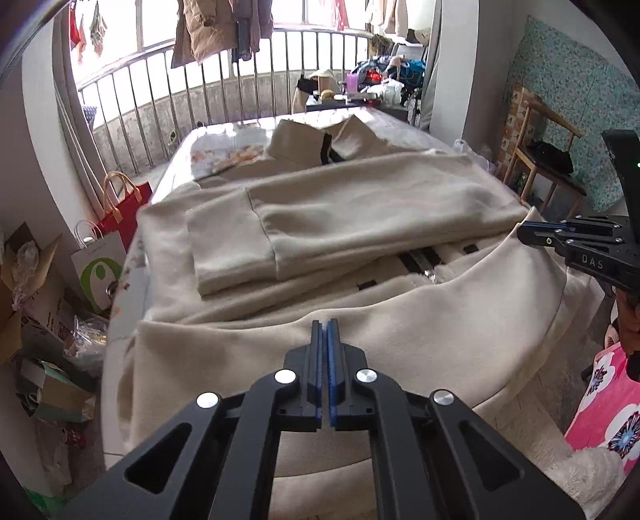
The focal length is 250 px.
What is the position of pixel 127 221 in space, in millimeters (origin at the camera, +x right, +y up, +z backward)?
(-812, 203, -791)

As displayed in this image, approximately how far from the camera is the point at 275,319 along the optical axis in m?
0.157

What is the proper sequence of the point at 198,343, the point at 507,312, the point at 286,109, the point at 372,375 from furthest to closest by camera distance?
the point at 286,109
the point at 507,312
the point at 198,343
the point at 372,375

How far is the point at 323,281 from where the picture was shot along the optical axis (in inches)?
7.09

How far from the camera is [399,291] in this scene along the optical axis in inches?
6.75

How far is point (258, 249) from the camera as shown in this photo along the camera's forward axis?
183mm

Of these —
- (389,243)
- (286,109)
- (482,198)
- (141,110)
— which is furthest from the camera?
(286,109)

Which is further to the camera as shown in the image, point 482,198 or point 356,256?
point 482,198

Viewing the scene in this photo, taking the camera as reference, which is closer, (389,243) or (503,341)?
(503,341)

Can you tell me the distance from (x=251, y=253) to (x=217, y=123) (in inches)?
83.26

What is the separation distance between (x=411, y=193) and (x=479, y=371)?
0.664ft

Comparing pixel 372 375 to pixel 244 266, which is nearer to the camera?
pixel 372 375

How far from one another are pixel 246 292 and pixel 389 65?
1953mm

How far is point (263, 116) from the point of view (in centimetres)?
185.2

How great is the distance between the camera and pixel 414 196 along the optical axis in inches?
9.75

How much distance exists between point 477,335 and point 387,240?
101mm

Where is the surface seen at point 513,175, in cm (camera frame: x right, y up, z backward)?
(132.5, 64.2, -120.9)

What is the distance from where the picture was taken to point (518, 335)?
12.3cm

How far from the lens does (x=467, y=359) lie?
0.382ft

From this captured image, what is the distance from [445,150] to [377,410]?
1.703ft

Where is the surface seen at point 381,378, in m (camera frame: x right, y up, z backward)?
(0.021, -0.037, -0.076)

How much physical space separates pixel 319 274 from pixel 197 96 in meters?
2.123

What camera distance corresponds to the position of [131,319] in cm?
16.0
